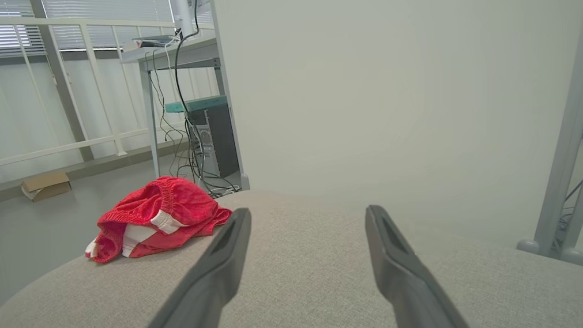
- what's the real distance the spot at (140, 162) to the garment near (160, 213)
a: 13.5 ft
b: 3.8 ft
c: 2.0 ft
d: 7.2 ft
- d
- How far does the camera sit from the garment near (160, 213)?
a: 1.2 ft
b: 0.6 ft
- a
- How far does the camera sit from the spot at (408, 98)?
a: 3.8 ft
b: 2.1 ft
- b
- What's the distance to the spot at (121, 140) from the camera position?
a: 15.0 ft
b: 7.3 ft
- b
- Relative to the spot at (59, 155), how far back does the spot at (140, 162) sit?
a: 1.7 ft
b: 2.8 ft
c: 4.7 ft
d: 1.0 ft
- d
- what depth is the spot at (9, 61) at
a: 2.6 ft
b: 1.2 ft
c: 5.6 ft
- c
